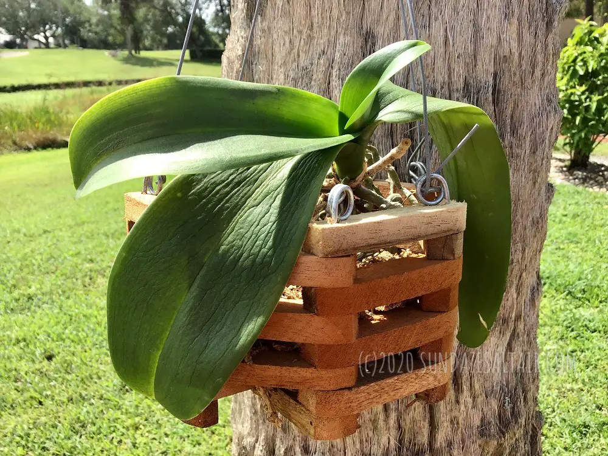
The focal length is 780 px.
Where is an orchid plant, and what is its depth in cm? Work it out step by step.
Pixel: (258, 208)
Endpoints: (118, 256), (495, 129)
Size in pixels = sqrt((495 - 118)**2 + (256 - 129)**2) = 398 px
Real size ~ 24.6 cm
Distance = focal length * real size / size in pixels = 780 * 24.6 / 398 = 48.2 cm
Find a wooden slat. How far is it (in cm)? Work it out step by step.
Pixel: (385, 228)
Endpoints: (304, 243), (465, 215)
Size in pixels = sqrt((465 - 304)**2 + (243 - 215)**2) = 163 px
Real size ~ 10.0 cm
Distance = focal length * real size / size in pixels = 780 * 10.0 / 163 = 47.9 cm
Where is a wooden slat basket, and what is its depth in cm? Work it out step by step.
Pixel: (344, 329)
Endpoints: (200, 426), (466, 214)
Size in pixels = sqrt((466 - 200)**2 + (426 - 214)**2) = 340 px
Real size ~ 22.0 cm
Distance = focal length * real size / size in pixels = 780 * 22.0 / 340 = 50.5 cm
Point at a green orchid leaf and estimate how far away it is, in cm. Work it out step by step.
Pixel: (196, 130)
Endpoints: (69, 142), (337, 113)
Size in pixels = sqrt((337 - 69)**2 + (142 - 113)**2) = 270 px
Real size ~ 16.4 cm
Distance = focal length * real size / size in pixels = 780 * 16.4 / 270 = 47.4 cm
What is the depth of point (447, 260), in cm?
52.1
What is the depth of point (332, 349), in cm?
49.3
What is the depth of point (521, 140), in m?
0.69
